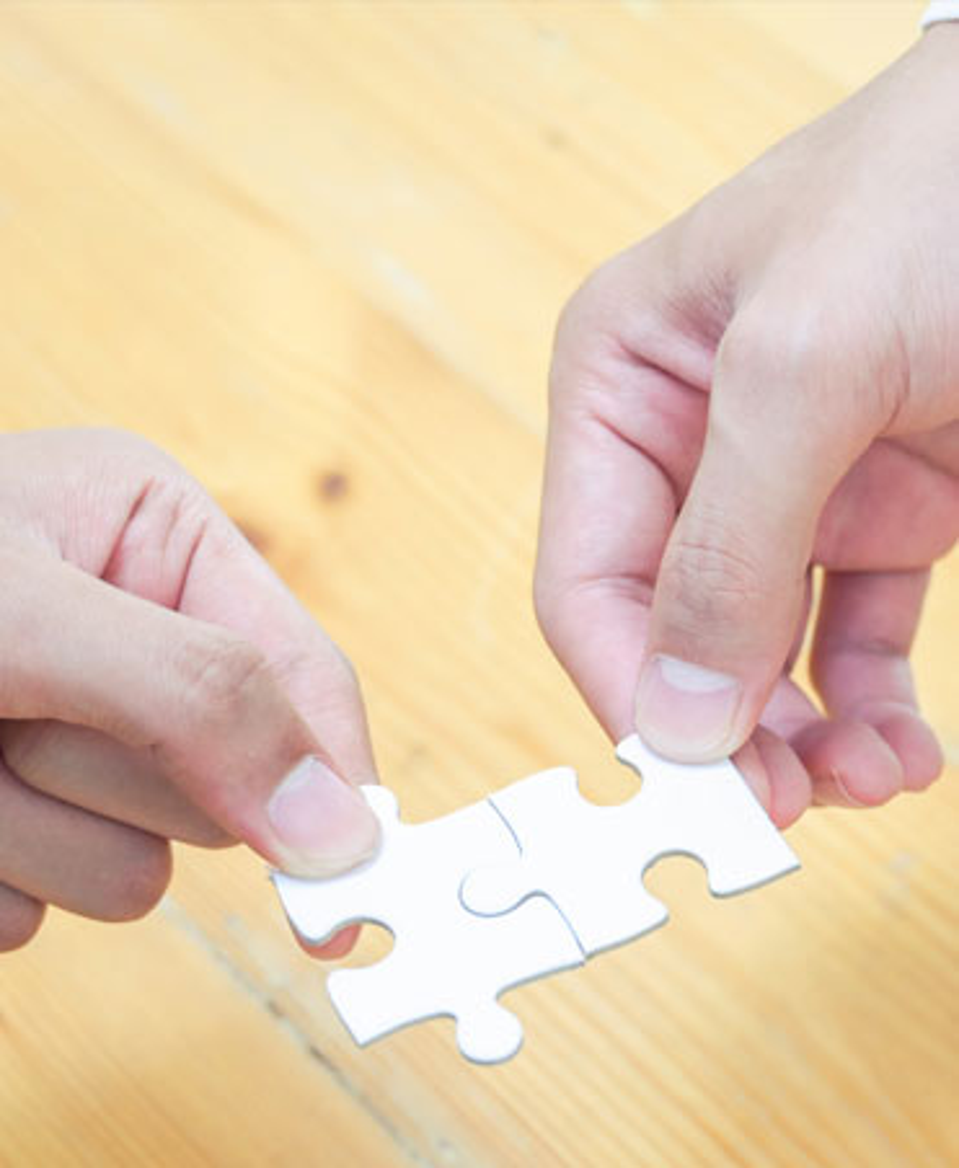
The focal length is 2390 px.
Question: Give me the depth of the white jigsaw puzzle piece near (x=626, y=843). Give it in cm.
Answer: approximately 36.8 centimetres

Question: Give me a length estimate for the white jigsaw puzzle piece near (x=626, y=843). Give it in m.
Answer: approximately 0.048 metres

